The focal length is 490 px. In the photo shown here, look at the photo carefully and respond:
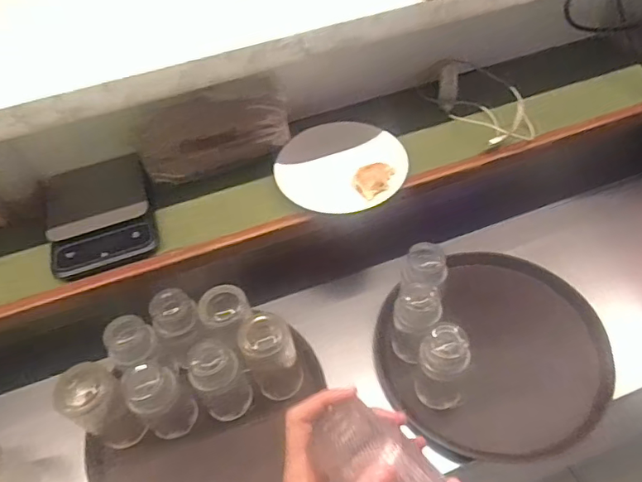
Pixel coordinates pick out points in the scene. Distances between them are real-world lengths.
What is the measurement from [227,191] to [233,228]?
0.195ft

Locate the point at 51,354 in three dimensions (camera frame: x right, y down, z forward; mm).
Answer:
(-543, 229, 999)

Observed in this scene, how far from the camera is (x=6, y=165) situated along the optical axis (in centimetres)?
68.8

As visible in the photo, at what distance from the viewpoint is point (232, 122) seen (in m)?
0.76

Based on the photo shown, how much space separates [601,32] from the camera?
862 mm

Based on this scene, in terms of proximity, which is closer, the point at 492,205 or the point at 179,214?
the point at 179,214

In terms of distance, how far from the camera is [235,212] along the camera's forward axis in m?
0.79

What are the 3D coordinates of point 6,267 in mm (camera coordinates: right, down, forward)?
(-536, 44, 846)

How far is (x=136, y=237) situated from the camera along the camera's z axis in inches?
27.13

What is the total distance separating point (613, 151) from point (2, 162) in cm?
136.3

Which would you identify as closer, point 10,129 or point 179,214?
point 10,129

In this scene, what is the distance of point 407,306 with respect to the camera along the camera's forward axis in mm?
691

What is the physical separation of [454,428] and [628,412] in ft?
3.41

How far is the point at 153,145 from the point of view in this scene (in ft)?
2.41

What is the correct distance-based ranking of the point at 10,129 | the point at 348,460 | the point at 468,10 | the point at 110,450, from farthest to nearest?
the point at 110,450 > the point at 468,10 > the point at 10,129 > the point at 348,460

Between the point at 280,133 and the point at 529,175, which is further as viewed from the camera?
the point at 529,175

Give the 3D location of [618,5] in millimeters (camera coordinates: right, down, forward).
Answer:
(507, -402, 825)

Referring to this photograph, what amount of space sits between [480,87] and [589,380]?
24.06 inches

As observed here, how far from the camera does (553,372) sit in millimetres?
750

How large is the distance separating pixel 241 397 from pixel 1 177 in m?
0.46

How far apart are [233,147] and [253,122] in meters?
0.05

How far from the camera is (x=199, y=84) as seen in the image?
0.58 metres

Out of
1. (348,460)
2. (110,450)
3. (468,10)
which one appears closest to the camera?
(348,460)
